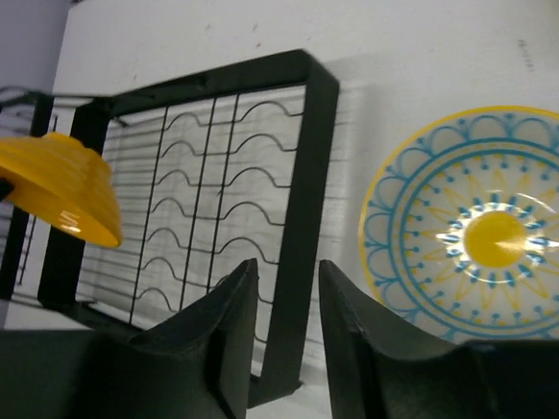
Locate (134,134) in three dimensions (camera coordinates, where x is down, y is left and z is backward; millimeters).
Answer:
(-110, 210, -558)

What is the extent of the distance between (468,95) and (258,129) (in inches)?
8.04

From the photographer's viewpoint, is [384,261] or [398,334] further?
[384,261]

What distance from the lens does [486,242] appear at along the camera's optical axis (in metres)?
0.21

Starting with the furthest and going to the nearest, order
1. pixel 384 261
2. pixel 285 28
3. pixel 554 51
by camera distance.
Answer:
pixel 285 28 → pixel 554 51 → pixel 384 261

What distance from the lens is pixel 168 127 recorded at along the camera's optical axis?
50.0 centimetres

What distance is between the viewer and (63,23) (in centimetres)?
83.4

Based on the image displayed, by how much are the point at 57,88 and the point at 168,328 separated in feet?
2.83

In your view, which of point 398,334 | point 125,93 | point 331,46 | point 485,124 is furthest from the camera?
point 125,93

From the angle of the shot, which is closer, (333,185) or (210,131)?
(333,185)

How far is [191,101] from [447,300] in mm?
372

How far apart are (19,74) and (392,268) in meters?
0.87

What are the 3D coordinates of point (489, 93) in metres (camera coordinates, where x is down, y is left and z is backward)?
(-0.087, -0.157, -0.279)

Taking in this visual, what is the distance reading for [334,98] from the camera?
12.99 inches

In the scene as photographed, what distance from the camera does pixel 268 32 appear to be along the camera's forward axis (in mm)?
436

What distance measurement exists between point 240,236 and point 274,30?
0.23 metres

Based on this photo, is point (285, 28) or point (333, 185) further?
point (285, 28)

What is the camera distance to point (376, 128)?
33.1 centimetres

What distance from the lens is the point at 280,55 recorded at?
317 mm

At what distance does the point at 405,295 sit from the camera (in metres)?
0.20

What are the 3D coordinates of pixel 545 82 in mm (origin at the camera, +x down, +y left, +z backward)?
(-89, -185, -258)

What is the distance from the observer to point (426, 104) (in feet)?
1.01

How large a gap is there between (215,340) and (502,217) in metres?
0.19
